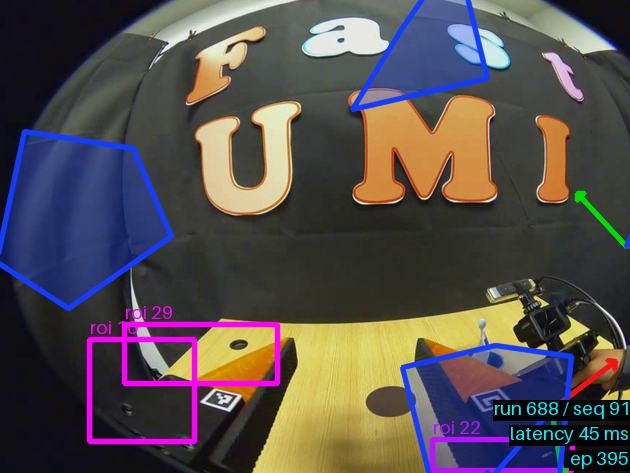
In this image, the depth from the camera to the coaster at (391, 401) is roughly 30cm.
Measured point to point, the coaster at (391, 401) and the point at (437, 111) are 66cm apart.
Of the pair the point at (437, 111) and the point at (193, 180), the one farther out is the point at (193, 180).
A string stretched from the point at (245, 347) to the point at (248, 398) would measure 53cm.
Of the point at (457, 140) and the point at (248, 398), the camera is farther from the point at (457, 140).
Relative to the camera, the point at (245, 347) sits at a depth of 52cm.
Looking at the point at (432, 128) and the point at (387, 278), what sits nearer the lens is the point at (432, 128).
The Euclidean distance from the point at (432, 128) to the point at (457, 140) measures 6cm.
